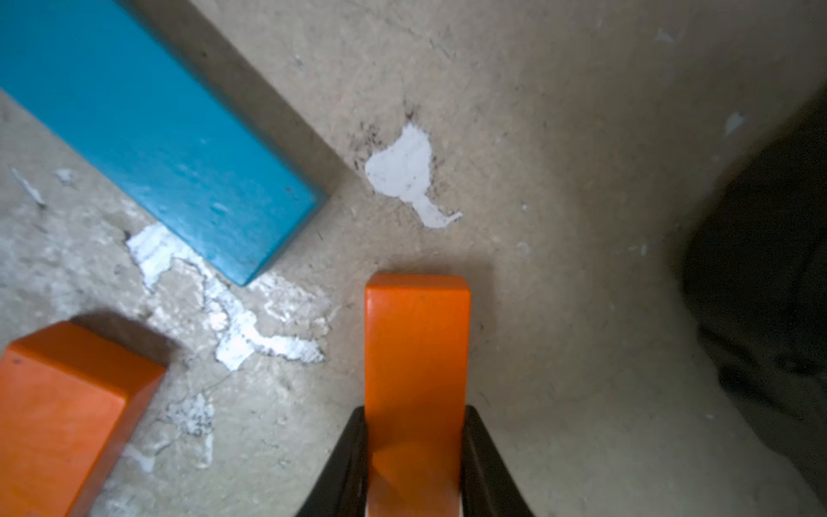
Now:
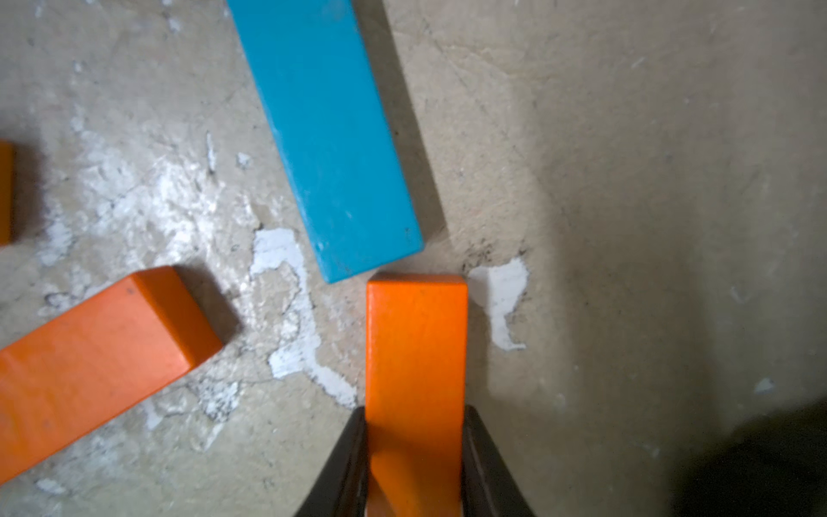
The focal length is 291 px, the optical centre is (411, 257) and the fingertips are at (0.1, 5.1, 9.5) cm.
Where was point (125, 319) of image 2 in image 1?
[34, 390]
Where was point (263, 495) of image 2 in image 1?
[285, 474]
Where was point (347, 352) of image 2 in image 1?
[286, 311]
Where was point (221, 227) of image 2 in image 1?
[90, 256]
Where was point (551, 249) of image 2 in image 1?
[439, 94]
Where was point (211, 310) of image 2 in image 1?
[133, 341]
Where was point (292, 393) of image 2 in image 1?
[257, 375]
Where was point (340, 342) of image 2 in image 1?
[274, 306]
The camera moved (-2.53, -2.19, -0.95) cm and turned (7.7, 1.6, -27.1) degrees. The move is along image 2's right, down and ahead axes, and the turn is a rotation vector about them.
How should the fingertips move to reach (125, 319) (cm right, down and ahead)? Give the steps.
Same point in image 1: (34, 390)
Lens distortion: small
Without the rotation = (34, 390) rotated by (-7.7, -1.6, 27.1) degrees = (-30, 237)
Parallax in x = -30 − 125 = -155 px
Pixels from centre = -30 − 411 = -441 px
Depth = (focal length × move right − pixels from centre × move ahead) ÷ parallax = (291 × (-2.53) − (-441) × (-0.95)) ÷ (-155) = (-736.23 − 418.95) ÷ (-155) = -1155.18 ÷ (-155) = 7.5 cm
Right of the camera = (x − centre x) × depth ÷ focal length = (125 − 411) × 7.5 ÷ 291 = -7.4 cm
Down from the camera = (y − centre y) × depth ÷ focal length = (319 − 257) × 7.5 ÷ 291 = 1.6 cm
From the fingertips = (right, down, depth) − fingertips = (-7.4, 1.6, 7.5) − (0.1, 5.1, 9.5) = (-7.5, -3.5, -2.0) cm
Between the fingers? no
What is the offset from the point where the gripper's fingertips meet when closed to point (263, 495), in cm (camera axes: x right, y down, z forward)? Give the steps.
Same point in image 1: (285, 474)
Lens distortion: small
Without the rotation = (285, 474) rotated by (-7.7, -1.6, 27.1) degrees = (156, 447)
Parallax in x = 156 − 263 = -107 px
Pixels from centre = 156 − 411 = -255 px
Depth = (focal length × move right − pixels from centre × move ahead) ÷ parallax = (291 × (-2.53) − (-255) × (-0.95)) ÷ (-107) = (-736.23 − 242.25) ÷ (-107) = -978.48 ÷ (-107) = 9.1 cm
Right of the camera ≈ -4.7 cm
Down from the camera ≈ 7.0 cm
From the fingertips = (right, down, depth) − fingertips = (-4.7, 7.0, 9.1) − (0.1, 5.1, 9.5) = (-4.8, 1.9, -0.4) cm
Between the fingers? maybe
